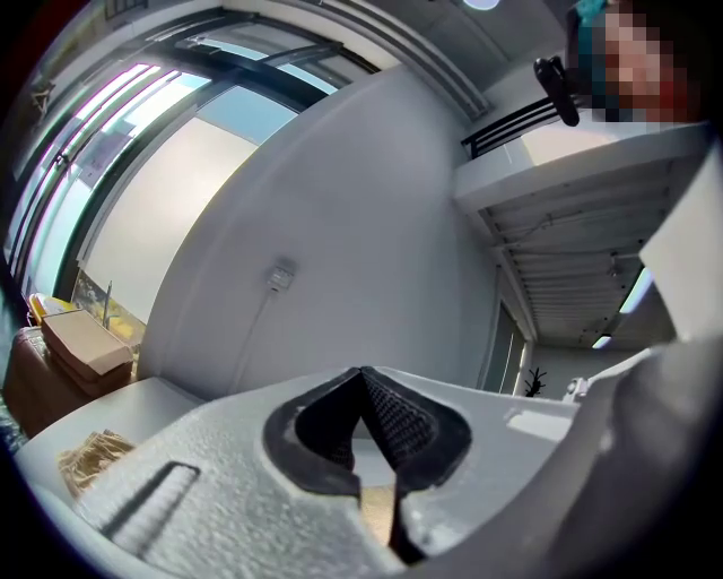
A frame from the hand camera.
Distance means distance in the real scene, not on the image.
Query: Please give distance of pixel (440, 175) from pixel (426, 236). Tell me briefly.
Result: About 67.1 centimetres apart.
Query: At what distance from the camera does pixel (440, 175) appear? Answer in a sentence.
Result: Its depth is about 119.6 centimetres.
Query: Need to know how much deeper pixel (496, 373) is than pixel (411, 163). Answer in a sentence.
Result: Pixel (496, 373) is 110.7 centimetres farther back.
